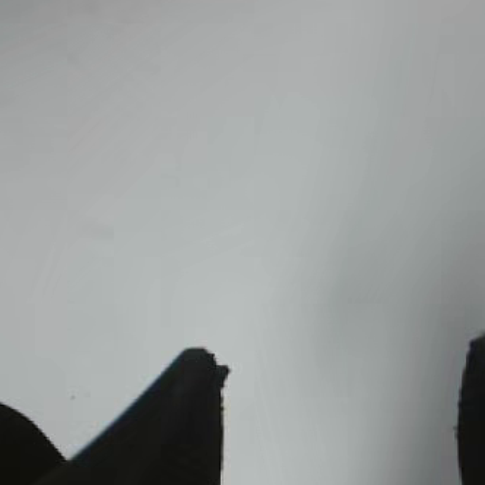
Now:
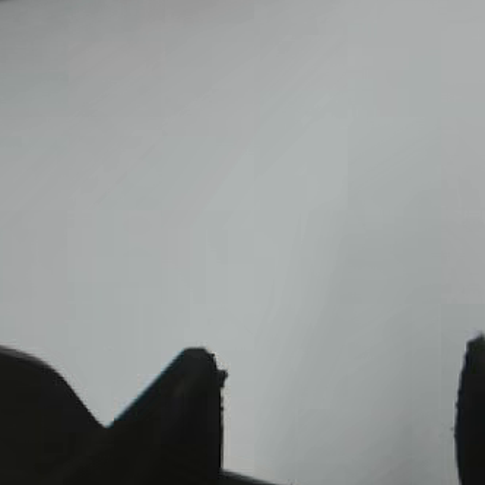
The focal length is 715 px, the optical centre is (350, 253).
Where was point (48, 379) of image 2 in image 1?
[28, 437]
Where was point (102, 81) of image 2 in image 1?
[43, 118]
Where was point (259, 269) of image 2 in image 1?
[214, 326]
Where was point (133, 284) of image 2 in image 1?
[95, 343]
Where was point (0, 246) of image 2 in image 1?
out of view
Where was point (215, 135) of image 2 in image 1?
[163, 178]
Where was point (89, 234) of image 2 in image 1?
[49, 293]
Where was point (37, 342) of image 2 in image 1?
[14, 402]
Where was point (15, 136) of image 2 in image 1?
out of view
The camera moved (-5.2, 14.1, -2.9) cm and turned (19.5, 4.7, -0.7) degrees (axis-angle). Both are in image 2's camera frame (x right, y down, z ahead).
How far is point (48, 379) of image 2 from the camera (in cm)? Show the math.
Match in image 1: (28, 437)
Lens distortion: small
Without the rotation = (28, 437) rotated by (-19.5, -4.7, 0.7) degrees = (-114, 746)
Shift in y = 746 - 379 = 367 px
Pixels from centre = 746 - 253 = 493 px
Depth = (focal length · move down - pixels from centre · move ahead) / shift = (715 · 14.1 - 493 · (-2.9)) / 367 = (10081.5 - (-1429.7)) / 367 = 11511.2 / 367 = 31.4 cm
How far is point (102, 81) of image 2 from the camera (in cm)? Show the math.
Match in image 1: (43, 118)
Lens distortion: small
Without the rotation = (43, 118) rotated by (-19.5, -4.7, 0.7) degrees = (-27, 359)
Shift in y = 359 - 81 = 278 px
Pixels from centre = 359 - 253 = 106 px
Depth = (focal length · move down - pixels from centre · move ahead) / shift = (715 · 14.1 - 106 · (-2.9)) / 278 = (10081.5 - (-307.4)) / 278 = 10388.9 / 278 = 37.4 cm
